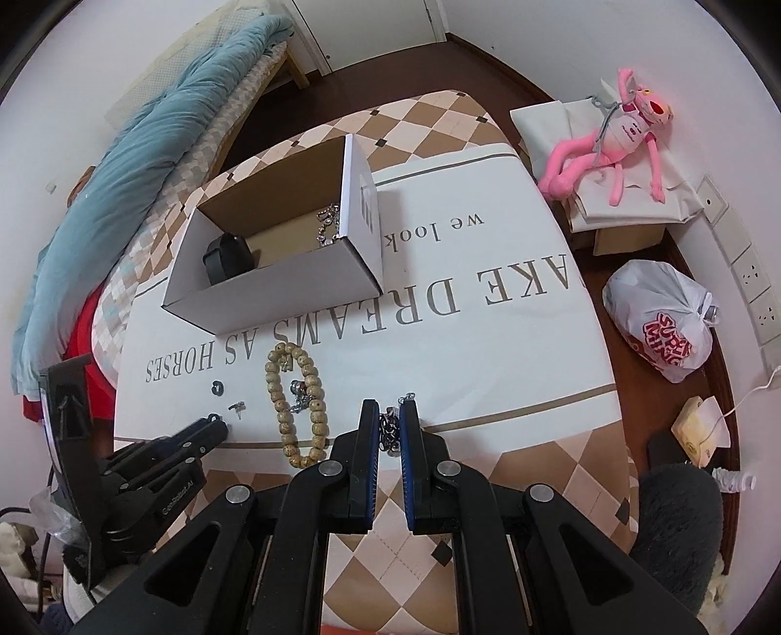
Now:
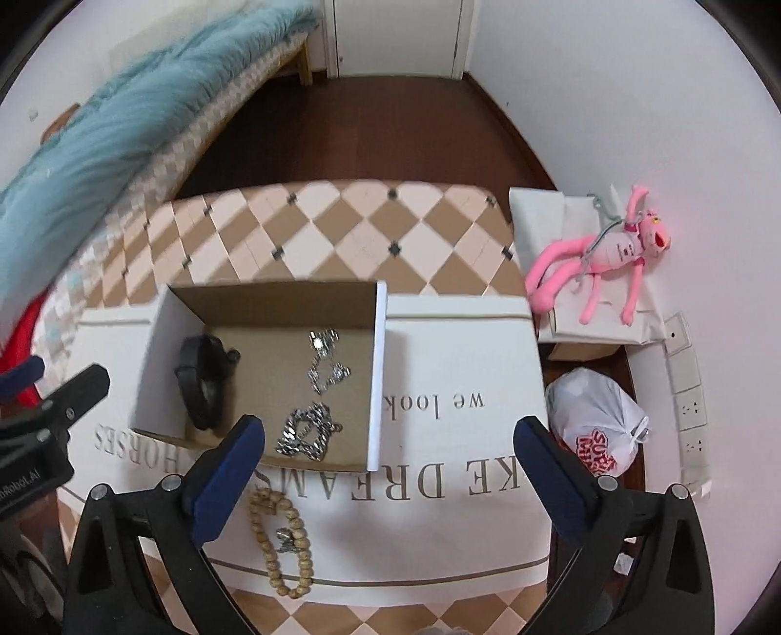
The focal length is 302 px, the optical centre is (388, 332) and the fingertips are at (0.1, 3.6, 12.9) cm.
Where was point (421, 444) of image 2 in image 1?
[425, 265]
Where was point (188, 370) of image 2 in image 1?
[213, 254]
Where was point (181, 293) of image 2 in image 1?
[205, 208]
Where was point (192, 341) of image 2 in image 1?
[215, 239]
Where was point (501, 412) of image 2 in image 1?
[502, 225]
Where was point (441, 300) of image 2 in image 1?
[425, 160]
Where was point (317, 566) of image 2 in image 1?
[332, 420]
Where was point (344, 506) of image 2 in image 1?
[356, 342]
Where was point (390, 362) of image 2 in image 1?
[387, 210]
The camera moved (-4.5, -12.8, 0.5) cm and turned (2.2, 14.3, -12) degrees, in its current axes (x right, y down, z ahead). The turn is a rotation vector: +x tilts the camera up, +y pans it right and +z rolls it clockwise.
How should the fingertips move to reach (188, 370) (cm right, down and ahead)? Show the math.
Same point in image 1: (213, 254)
Lens distortion: too large to triangulate
Depth ≈ 18.8 cm
Right of the camera ≈ -14.9 cm
Down from the camera ≈ 2.8 cm
Offset = (right, down, depth) − fingertips = (-14.9, 2.8, 18.8) − (0.1, 3.6, 12.9) = (-15.0, -0.8, 5.9) cm
Between the fingers? no
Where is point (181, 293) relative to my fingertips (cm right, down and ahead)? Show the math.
Same point in image 1: (205, 208)
Lens distortion: too large to triangulate
Depth ≈ 20.3 cm
Right of the camera ≈ -16.9 cm
Down from the camera ≈ -3.2 cm
Offset = (right, down, depth) − fingertips = (-16.9, -3.2, 20.3) − (0.1, 3.6, 12.9) = (-17.0, -6.8, 7.4) cm
Between the fingers? no
